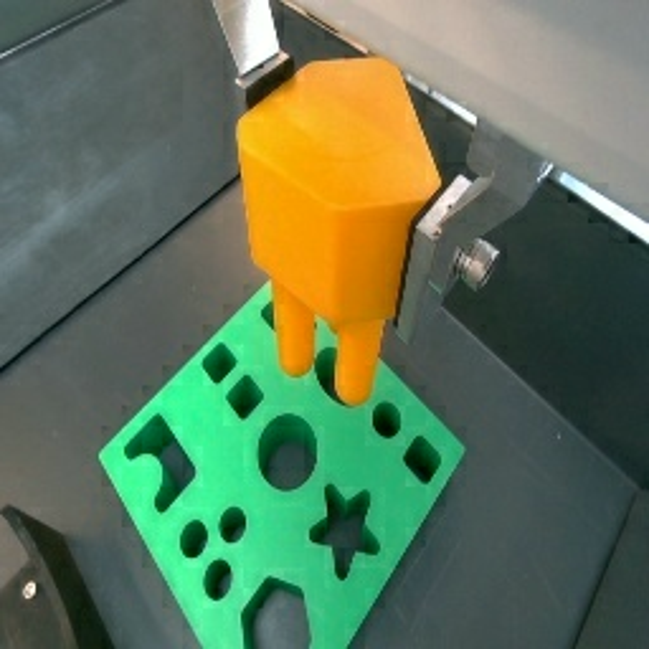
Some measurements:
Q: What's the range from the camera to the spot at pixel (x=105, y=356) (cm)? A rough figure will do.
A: ~45cm.
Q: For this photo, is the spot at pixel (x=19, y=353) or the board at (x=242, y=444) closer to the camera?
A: The board at (x=242, y=444).
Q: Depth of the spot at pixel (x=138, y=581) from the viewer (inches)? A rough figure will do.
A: ~14in.
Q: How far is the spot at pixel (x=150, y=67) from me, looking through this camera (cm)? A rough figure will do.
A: ~47cm.
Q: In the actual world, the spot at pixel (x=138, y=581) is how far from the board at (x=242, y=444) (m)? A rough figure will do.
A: ~0.13m.
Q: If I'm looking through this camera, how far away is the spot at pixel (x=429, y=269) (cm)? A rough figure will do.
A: ~11cm.
